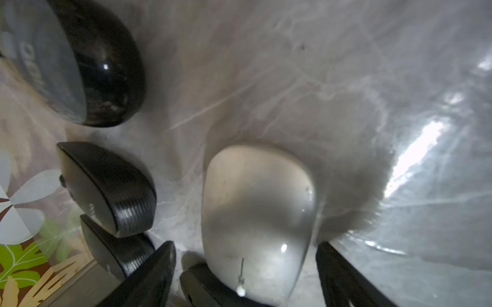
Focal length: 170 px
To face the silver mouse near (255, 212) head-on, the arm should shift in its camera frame up.
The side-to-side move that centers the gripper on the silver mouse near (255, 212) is 0.5 cm right.
